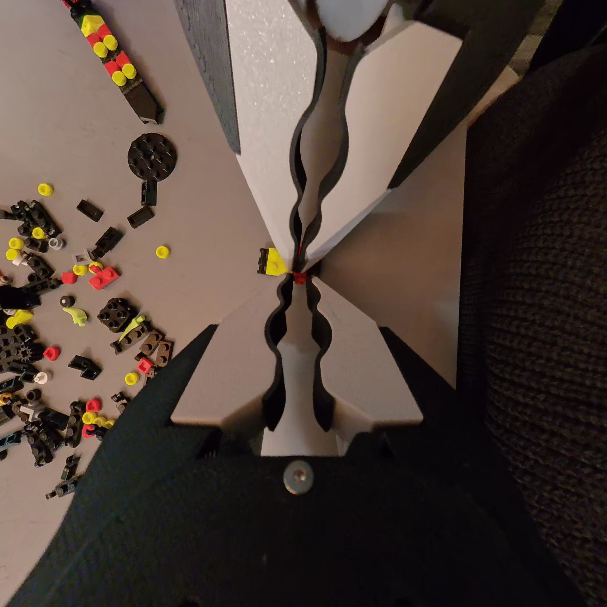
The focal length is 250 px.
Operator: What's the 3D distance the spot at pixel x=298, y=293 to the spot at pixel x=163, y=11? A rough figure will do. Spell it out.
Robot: Twenty-one centimetres
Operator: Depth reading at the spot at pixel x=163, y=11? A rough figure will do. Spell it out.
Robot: Seventeen centimetres
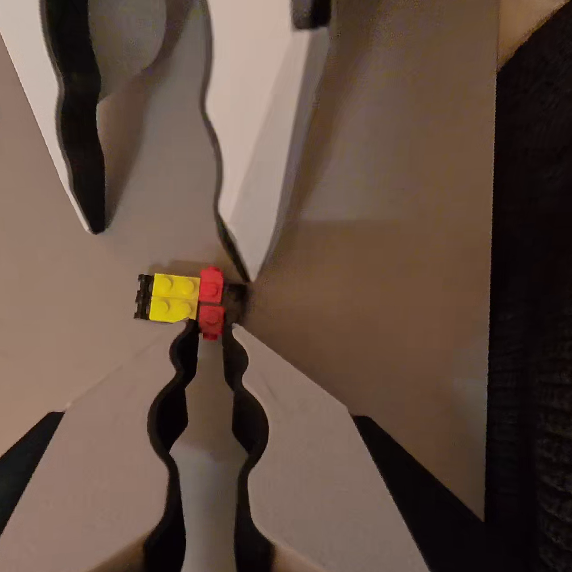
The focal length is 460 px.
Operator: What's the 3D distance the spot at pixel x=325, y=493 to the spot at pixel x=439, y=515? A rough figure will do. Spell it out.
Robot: Two centimetres
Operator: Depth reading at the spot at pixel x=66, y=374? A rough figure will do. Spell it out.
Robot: Fifteen centimetres
